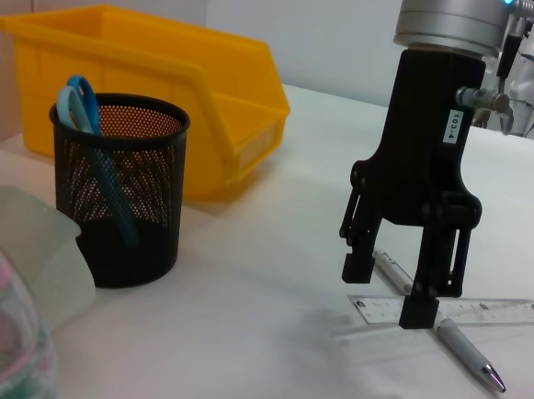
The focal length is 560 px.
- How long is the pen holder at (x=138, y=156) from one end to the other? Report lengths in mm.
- 129 millimetres
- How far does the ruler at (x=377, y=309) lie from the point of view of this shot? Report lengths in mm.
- 380 millimetres
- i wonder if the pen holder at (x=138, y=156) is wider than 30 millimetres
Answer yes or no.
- yes
